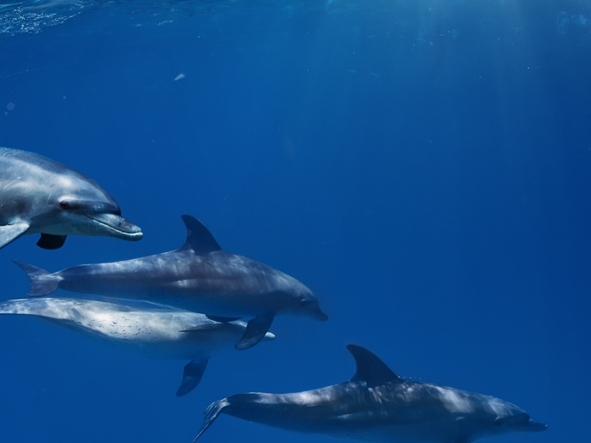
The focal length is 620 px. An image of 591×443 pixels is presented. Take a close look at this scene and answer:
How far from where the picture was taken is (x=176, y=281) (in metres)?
8.78

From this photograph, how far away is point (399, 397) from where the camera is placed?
9023mm

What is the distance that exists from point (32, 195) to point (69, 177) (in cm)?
25

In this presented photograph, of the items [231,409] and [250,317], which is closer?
[231,409]

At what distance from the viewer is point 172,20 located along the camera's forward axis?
2646cm

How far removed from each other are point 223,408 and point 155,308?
4.24 meters

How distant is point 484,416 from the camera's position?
9466 millimetres

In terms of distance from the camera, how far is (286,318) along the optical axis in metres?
29.5

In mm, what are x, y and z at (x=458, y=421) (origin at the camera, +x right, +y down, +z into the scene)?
(2349, 2916, 9306)

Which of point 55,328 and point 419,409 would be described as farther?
point 55,328

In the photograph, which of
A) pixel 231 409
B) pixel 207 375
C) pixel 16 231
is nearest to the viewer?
pixel 16 231

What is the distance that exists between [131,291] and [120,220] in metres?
5.37

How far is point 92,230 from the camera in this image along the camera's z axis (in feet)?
11.6

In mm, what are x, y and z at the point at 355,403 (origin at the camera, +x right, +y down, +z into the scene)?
(828, 2561, 8868)

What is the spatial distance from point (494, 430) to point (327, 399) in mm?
2852

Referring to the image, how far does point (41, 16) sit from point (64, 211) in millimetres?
19388

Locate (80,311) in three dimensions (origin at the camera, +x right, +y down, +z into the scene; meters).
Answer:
(-3.82, 1.61, 10.70)

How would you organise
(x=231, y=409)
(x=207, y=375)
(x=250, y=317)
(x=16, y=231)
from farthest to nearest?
(x=207, y=375), (x=250, y=317), (x=231, y=409), (x=16, y=231)

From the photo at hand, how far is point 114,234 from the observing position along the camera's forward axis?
3452mm

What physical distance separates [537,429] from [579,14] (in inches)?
1379

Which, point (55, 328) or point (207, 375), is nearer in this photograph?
point (55, 328)

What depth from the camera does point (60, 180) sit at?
3.66 meters

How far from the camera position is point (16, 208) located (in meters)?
3.69
